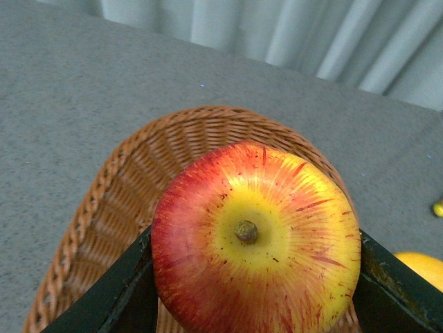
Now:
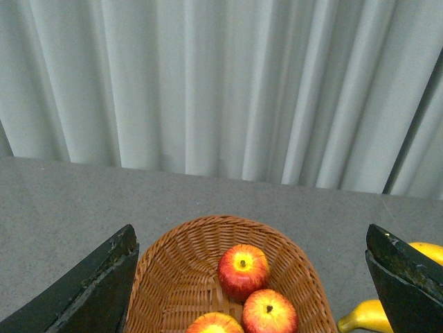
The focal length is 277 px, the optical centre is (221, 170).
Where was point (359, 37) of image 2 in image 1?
out of view
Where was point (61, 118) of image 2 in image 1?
out of view
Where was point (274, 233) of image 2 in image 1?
[305, 145]
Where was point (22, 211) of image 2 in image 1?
out of view
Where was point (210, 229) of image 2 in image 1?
[215, 126]
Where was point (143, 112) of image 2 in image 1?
out of view
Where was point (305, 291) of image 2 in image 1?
hidden
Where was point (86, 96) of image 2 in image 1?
out of view
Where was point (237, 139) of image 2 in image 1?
out of view
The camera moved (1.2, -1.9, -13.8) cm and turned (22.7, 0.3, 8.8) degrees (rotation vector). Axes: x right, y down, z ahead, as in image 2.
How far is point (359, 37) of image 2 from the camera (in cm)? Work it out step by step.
Match in image 1: out of view, so can't triangulate
Depth: about 51.9 cm
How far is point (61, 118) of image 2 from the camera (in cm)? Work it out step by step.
Match in image 1: out of view, so can't triangulate
Depth: about 64.0 cm
